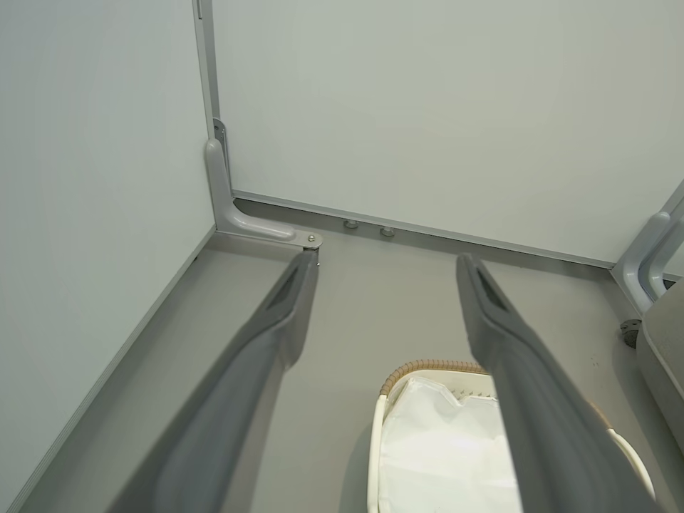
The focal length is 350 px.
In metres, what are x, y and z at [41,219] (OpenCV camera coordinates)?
(-0.275, -0.034, 0.331)

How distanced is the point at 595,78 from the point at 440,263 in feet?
1.587

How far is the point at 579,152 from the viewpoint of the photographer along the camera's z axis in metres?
0.650

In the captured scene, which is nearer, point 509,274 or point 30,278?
point 30,278

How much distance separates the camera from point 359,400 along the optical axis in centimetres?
55.4

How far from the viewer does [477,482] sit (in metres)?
0.418

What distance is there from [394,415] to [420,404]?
38 mm

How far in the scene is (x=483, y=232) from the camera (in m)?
0.796

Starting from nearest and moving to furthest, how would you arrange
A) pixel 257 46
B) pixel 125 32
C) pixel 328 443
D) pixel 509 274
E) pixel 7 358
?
pixel 7 358 → pixel 125 32 → pixel 328 443 → pixel 257 46 → pixel 509 274

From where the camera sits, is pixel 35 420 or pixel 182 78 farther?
pixel 182 78

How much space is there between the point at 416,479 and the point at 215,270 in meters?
0.554

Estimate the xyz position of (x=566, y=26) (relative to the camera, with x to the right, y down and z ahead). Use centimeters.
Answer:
(37.5, -38.8, 53.3)

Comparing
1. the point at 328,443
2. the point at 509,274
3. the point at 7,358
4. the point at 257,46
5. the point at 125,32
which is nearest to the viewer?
the point at 7,358

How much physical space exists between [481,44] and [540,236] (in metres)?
0.447

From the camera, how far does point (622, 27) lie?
515 mm

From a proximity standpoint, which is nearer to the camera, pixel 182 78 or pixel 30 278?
pixel 30 278

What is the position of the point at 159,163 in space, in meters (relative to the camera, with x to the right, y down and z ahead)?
(-0.250, -0.129, 0.500)

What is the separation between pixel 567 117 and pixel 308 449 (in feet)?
2.432

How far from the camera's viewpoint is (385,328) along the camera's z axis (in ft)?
2.203

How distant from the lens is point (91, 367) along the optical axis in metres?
0.428

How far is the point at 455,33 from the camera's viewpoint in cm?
57.2

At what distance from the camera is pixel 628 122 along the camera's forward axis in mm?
598

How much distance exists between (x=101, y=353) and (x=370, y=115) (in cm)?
58.5
